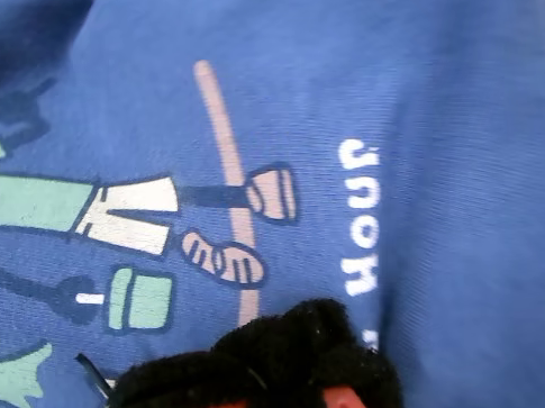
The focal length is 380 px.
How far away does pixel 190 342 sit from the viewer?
0.105 meters

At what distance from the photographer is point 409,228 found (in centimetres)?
10.2

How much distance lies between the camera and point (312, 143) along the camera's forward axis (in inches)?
4.21

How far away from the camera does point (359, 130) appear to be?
107 millimetres

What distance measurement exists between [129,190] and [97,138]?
20mm

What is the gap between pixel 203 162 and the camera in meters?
0.112

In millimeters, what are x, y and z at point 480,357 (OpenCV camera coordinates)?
(51, 38, 99)

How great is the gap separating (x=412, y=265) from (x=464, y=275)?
12 mm

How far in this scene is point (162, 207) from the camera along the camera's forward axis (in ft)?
0.366

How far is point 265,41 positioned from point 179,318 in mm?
84

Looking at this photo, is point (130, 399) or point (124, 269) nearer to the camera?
point (130, 399)

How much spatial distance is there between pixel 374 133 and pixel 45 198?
0.099 metres

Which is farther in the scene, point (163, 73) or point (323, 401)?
point (163, 73)

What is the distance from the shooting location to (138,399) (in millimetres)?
79

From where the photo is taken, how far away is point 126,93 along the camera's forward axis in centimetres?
11.5

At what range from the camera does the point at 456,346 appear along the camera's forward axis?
0.100 metres

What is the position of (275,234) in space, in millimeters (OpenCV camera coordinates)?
(1, 8, 107)

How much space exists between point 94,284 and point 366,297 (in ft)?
0.250

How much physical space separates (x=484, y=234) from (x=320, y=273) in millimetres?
42

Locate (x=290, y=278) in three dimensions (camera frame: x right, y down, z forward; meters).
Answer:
(0.005, 0.020, 0.106)

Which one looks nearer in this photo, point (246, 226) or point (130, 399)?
point (130, 399)
